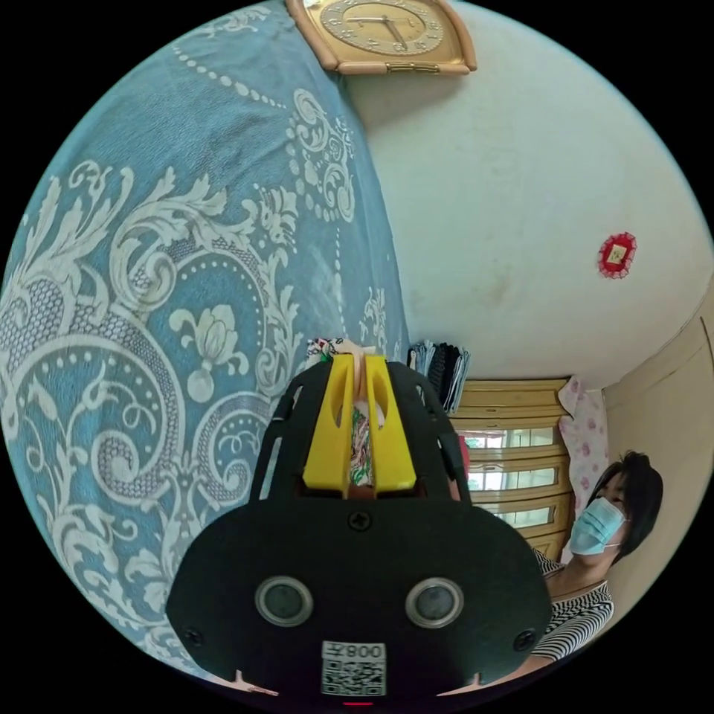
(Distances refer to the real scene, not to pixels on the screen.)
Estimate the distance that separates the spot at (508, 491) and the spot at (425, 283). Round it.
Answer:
78 inches
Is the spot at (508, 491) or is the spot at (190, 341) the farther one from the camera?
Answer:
The spot at (508, 491)
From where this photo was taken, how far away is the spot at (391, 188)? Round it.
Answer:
21 inches
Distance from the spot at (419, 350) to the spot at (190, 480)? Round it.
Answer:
52 inches
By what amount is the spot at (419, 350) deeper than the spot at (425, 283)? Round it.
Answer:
15 inches
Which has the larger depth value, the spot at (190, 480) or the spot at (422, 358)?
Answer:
The spot at (422, 358)
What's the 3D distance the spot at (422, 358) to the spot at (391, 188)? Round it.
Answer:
38 inches
